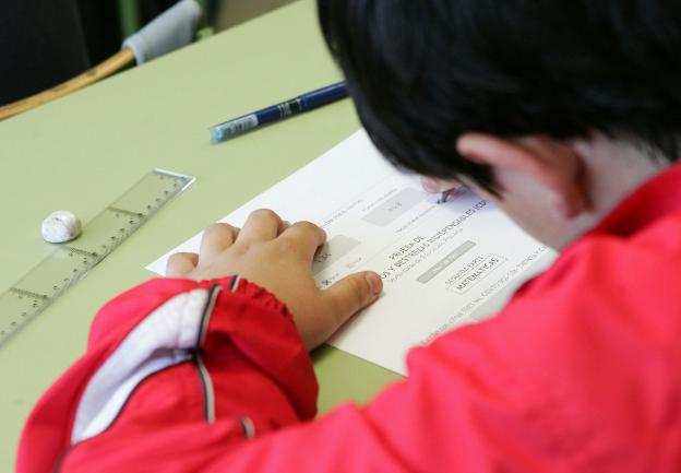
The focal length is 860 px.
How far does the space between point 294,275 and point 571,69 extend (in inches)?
13.6

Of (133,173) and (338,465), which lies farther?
(133,173)

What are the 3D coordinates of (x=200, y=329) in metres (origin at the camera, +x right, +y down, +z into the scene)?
(-0.10, 0.06, 0.60)

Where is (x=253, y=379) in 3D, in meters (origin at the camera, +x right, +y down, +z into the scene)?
(-0.06, 0.10, 0.62)

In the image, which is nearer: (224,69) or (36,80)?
(224,69)

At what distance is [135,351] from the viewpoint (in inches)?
23.8

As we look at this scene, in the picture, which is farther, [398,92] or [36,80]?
[36,80]

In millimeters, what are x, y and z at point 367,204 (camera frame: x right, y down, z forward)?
(26, -31, 844)

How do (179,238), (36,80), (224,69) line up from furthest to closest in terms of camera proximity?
1. (36,80)
2. (224,69)
3. (179,238)

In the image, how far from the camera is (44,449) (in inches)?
23.6

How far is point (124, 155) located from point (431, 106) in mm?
571

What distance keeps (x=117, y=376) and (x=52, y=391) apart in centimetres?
5

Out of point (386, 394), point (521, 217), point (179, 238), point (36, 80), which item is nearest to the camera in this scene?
point (386, 394)

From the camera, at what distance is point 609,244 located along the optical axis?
43cm

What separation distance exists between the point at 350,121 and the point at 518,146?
0.50 meters

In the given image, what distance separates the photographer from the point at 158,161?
979 mm

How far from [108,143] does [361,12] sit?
59cm

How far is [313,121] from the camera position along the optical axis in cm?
100

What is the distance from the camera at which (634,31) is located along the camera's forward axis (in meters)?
0.45

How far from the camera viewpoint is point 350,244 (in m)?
0.79

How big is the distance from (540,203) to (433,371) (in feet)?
0.54

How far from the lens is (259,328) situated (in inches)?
25.3

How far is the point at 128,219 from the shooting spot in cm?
88
